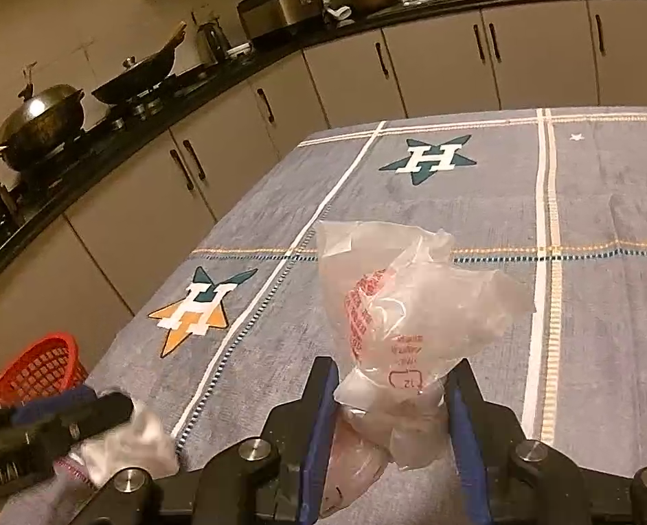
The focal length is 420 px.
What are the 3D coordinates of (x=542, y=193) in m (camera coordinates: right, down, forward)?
(0.179, -0.057, 0.310)

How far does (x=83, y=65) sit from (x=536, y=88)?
1.660 metres

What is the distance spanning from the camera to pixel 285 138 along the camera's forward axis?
1.510 meters

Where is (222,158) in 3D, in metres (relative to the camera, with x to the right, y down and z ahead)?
(-0.319, -0.320, 1.260)

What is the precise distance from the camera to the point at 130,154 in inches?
38.51

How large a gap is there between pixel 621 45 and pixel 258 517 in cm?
151.9

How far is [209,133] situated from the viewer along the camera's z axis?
1.203m

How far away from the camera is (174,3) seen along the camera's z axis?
5.189 ft

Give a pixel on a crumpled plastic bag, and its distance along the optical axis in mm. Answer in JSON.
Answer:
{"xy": [409, 314], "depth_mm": 104}

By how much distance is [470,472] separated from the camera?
0.258ft

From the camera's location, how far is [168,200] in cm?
109.5

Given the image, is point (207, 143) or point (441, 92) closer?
point (207, 143)

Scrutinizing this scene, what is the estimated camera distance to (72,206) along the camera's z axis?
0.850 metres

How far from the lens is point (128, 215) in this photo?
986 millimetres

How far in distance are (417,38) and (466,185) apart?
4.002 feet

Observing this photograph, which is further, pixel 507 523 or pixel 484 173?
pixel 484 173

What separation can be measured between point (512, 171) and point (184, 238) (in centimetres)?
97.4
